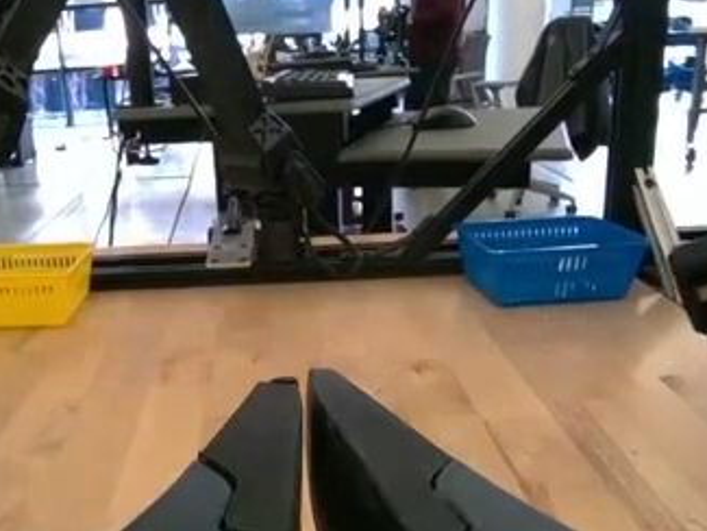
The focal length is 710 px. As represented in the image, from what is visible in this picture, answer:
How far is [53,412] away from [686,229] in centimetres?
66.4

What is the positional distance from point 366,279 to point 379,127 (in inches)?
28.50

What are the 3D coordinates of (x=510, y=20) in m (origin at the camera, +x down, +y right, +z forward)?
(-1.406, 0.874, 4.268)

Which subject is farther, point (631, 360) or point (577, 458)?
point (631, 360)

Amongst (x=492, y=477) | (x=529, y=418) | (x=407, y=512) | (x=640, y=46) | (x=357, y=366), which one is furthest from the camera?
(x=640, y=46)

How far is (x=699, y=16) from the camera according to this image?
386.1 cm

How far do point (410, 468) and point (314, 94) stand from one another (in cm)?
107.3

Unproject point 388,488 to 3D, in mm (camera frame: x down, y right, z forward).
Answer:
(22, 3, 70)

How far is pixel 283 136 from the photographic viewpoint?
28.51 inches

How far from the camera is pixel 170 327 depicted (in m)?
0.627

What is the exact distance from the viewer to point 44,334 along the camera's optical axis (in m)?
0.610

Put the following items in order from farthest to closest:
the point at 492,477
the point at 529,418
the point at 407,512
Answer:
the point at 529,418
the point at 492,477
the point at 407,512

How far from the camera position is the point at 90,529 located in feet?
1.209

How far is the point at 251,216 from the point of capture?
0.767 m

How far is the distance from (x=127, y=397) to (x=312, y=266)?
0.287 meters

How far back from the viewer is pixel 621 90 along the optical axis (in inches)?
28.52

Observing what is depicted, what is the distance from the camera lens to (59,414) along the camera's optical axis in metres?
0.476

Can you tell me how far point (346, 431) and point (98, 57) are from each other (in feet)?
13.470

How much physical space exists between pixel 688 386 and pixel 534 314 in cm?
15.1

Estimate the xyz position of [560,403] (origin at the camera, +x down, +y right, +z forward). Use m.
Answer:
(0.093, 0.135, 0.503)

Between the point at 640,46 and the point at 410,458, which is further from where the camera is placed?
the point at 640,46

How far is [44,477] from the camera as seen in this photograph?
40.7cm
